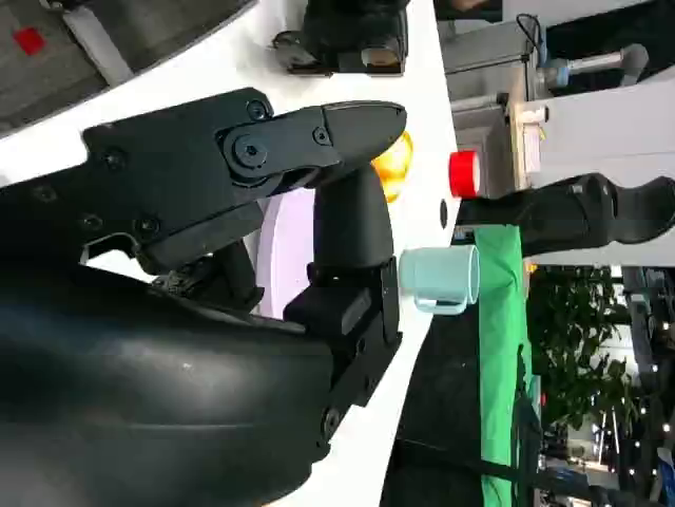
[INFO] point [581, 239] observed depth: 1.320 m.
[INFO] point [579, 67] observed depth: 2.230 m.
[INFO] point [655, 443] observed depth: 4.569 m.
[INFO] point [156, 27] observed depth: 1.051 m.
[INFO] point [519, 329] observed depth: 1.100 m.
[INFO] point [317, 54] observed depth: 0.283 m.
